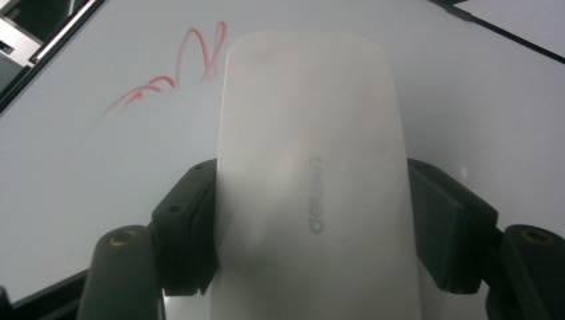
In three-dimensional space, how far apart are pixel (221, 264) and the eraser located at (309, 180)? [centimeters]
About 3.6 cm, straight-line.
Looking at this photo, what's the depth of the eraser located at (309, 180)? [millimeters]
Close to 89 mm.
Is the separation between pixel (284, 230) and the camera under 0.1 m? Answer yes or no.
Yes.
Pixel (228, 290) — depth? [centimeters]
8.4 cm.
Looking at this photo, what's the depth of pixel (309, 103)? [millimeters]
Estimated at 95 mm.
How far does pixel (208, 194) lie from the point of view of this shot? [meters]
Roughly 0.082 m from the viewpoint.
